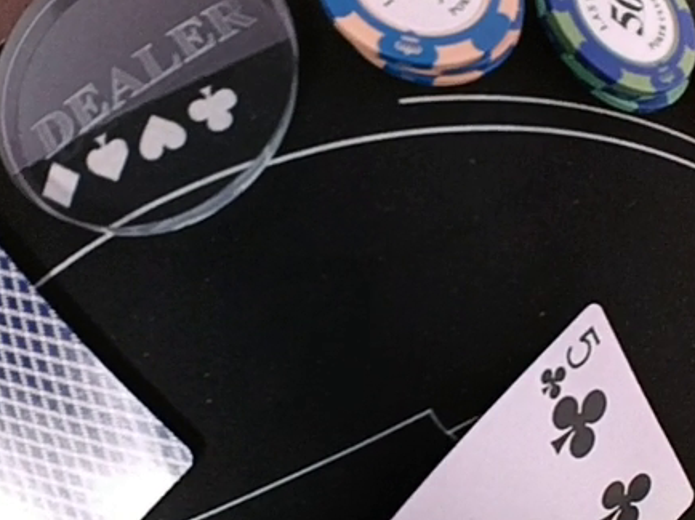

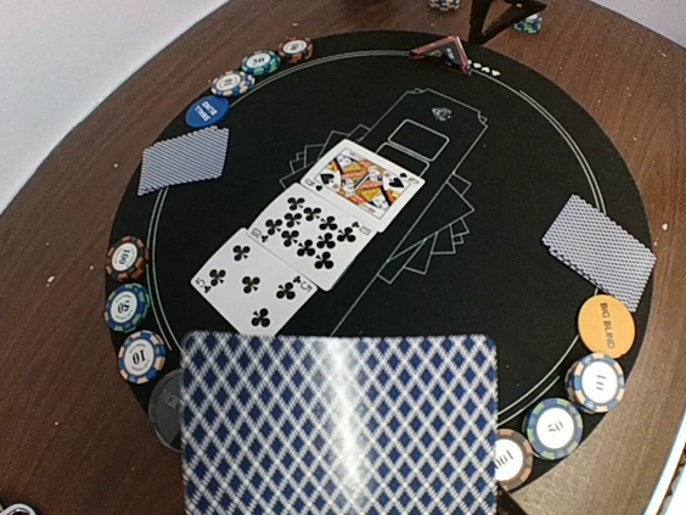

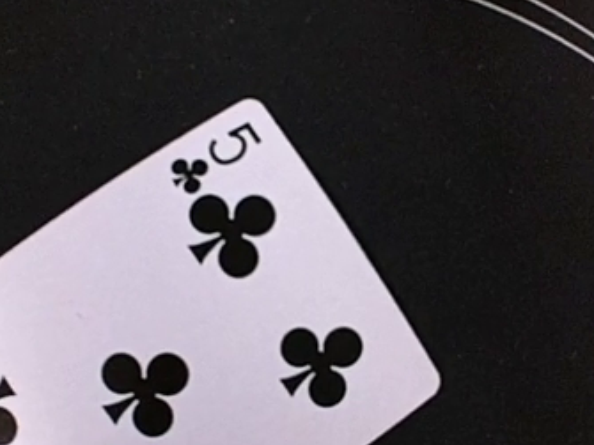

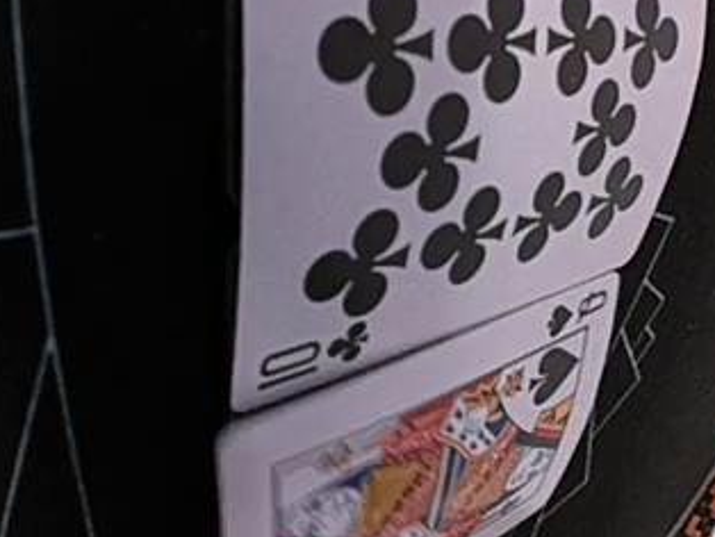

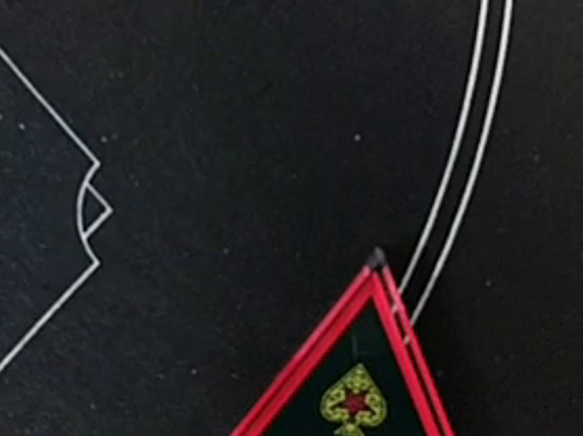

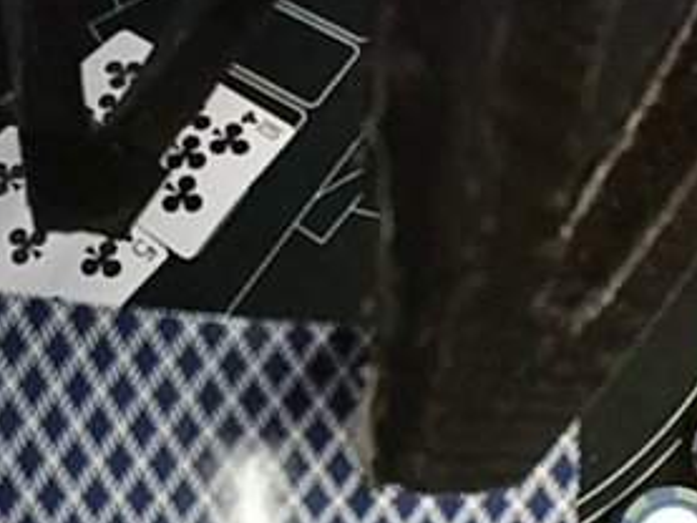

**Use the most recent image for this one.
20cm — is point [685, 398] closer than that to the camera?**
no

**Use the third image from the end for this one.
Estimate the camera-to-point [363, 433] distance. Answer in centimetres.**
11.0

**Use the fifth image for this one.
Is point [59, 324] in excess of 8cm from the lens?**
yes

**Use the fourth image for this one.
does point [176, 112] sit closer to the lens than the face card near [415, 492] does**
yes

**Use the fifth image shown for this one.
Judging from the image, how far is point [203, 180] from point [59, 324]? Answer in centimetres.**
4.2

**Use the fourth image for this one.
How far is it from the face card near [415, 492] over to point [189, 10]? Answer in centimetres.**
8.8

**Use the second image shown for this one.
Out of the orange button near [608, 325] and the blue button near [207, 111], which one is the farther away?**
blue button

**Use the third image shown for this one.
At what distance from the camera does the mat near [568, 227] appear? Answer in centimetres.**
11.4

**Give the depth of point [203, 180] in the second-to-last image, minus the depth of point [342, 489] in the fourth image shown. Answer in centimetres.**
2.4

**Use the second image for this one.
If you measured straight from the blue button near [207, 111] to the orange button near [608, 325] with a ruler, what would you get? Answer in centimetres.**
41.5

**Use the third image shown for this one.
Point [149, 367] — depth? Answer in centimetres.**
9.4

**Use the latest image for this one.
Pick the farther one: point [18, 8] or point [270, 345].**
point [18, 8]

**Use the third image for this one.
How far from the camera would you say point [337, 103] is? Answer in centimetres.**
10.7

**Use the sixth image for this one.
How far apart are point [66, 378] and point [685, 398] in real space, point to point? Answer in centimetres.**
24.3

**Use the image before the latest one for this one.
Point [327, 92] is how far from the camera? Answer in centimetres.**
13.5

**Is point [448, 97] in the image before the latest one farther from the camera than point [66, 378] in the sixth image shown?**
yes

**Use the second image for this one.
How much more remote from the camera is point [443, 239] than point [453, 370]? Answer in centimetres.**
22.9

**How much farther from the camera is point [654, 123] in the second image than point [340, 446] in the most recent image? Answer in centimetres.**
27.0

